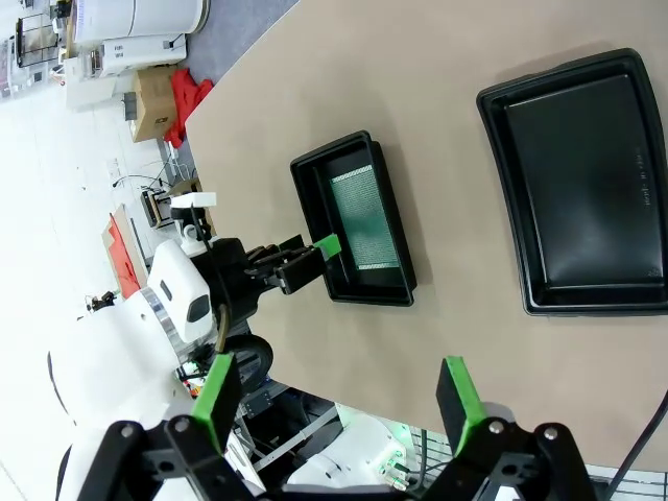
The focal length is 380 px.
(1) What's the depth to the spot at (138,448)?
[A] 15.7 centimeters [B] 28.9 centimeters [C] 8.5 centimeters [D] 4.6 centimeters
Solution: [C]
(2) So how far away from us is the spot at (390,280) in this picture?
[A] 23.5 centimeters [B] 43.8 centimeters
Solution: [B]
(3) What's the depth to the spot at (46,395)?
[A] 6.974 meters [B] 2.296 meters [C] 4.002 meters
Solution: [B]
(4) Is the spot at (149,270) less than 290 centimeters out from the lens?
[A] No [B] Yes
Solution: [B]
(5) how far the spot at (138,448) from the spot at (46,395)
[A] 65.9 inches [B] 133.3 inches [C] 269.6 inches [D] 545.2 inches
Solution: [B]
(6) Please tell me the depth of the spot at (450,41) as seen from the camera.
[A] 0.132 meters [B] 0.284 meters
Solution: [B]
